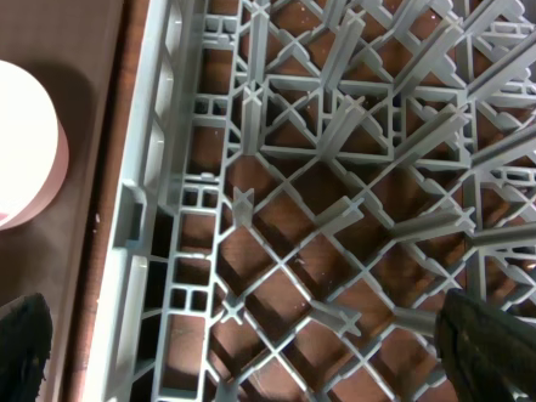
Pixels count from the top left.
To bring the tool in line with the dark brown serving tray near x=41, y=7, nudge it left.
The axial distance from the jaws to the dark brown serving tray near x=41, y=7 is 279mm.
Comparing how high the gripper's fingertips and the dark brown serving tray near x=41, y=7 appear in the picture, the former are lower.
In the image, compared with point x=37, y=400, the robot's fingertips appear higher.
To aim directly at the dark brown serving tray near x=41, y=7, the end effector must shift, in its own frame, up.
